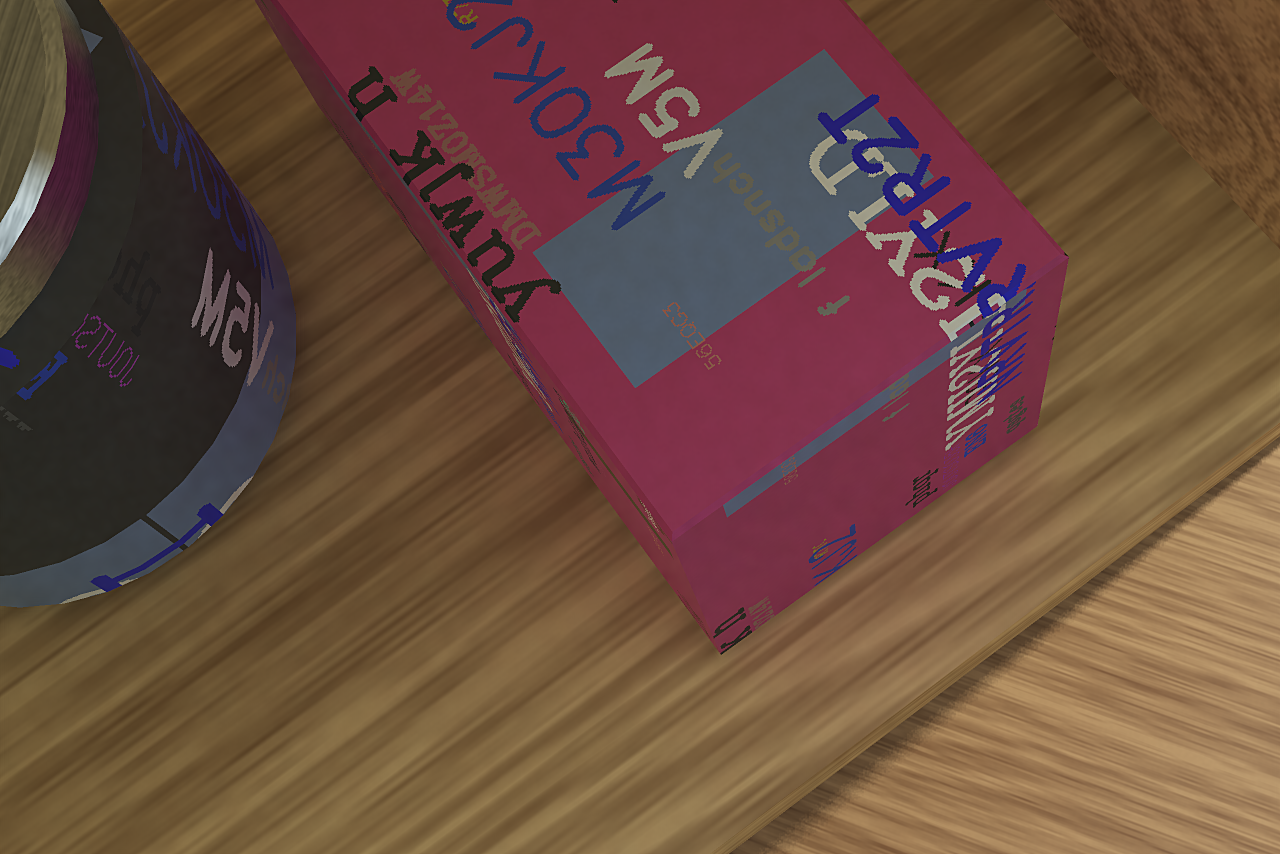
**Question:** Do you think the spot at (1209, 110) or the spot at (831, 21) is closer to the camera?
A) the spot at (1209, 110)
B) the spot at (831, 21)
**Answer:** B

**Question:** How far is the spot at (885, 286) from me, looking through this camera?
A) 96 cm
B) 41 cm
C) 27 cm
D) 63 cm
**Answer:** C

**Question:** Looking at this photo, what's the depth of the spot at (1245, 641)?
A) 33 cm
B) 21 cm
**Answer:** A

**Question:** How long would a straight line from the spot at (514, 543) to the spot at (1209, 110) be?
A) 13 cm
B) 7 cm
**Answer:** A

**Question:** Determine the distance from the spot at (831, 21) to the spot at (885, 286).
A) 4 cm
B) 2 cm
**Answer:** A

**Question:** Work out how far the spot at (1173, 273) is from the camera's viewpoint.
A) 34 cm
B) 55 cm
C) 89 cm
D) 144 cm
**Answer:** A

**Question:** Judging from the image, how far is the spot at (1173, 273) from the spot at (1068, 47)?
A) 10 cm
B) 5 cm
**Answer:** B

